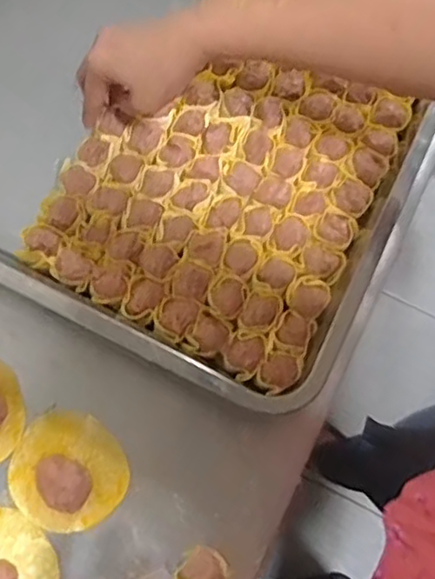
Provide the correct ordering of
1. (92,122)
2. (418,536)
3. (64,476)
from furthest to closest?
(92,122), (64,476), (418,536)

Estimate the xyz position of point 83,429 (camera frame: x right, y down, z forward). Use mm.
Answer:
(-98, 101, 483)

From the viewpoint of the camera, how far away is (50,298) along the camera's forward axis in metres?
0.458

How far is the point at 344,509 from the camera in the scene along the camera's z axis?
1.226 metres

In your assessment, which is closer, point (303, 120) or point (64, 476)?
point (64, 476)

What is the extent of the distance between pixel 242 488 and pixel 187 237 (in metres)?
0.186

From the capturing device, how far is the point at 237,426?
1.630 ft

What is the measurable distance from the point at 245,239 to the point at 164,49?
0.499 feet

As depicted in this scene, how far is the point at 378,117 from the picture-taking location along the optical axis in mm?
529

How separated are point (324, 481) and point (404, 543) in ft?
2.783

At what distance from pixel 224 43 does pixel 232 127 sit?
0.119m

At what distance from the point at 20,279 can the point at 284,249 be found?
0.635 feet

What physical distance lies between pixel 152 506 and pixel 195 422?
66 mm

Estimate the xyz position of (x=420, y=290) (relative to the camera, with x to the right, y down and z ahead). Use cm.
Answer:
(40.7, -0.1, 135.9)

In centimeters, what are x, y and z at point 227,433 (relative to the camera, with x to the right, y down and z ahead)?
(0.6, 10.5, 49.6)

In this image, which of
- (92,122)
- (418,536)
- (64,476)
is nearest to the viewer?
(418,536)

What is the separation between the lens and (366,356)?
1.322 metres

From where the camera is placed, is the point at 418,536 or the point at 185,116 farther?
the point at 185,116

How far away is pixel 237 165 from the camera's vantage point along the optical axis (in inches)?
20.06

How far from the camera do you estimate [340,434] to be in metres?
1.269

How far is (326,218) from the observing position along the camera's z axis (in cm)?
50.2

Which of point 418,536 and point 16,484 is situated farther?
point 16,484

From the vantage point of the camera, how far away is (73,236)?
0.488 m
